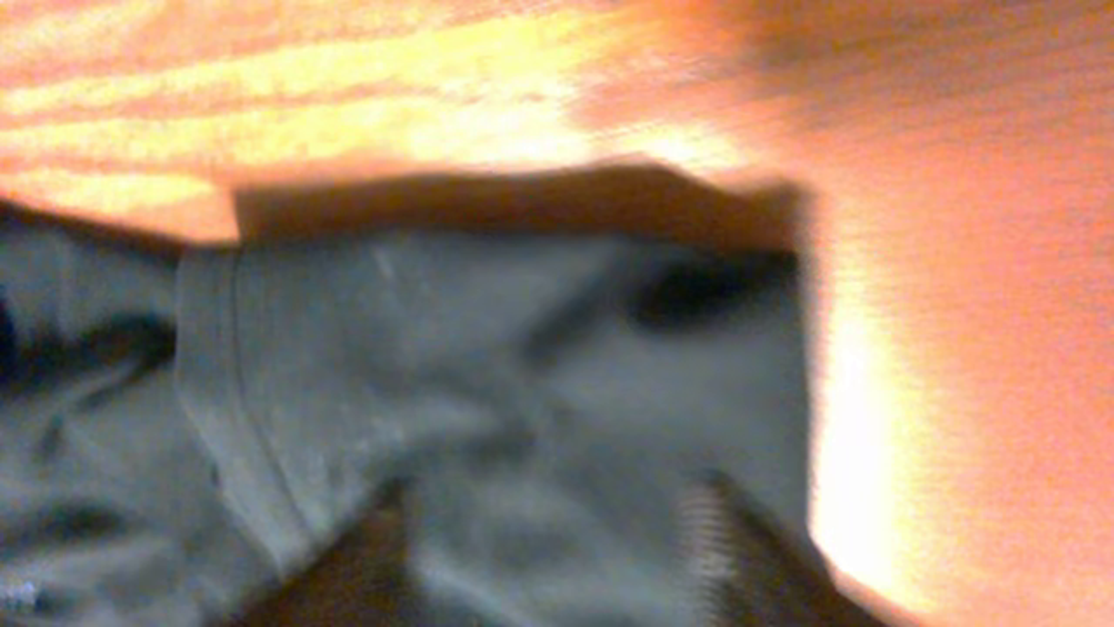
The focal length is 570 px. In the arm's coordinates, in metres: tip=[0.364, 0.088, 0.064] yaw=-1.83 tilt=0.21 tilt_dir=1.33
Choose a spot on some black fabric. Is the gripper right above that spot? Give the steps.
Black fabric: at (535, 373)
Where the gripper would land: (597, 359)
Gap right in the picture ≈ -0.017 m
Gap up in the picture ≈ -0.007 m
Picture right, in the arm's axes = (cos(yaw), sin(yaw)) = (cos(-1.83), sin(-1.83)) = (-0.256, -0.967)
Picture up, in the arm's axes = (-sin(yaw), cos(yaw)) = (0.967, -0.256)
Move = gap right × picture right + gap up × picture up = -0.017 × (-0.256, -0.967) + (-0.007) × (0.967, -0.256) = (-0.002, 0.018) m
Goal = tip + move = (0.364, 0.088) + (-0.002, 0.018) = (0.362, 0.106) m
Distance to move = √((-0.002)² + 0.018²) = 0.018 m
Lined up (within 0.02 m)? 0.018 < 0.02, so yes
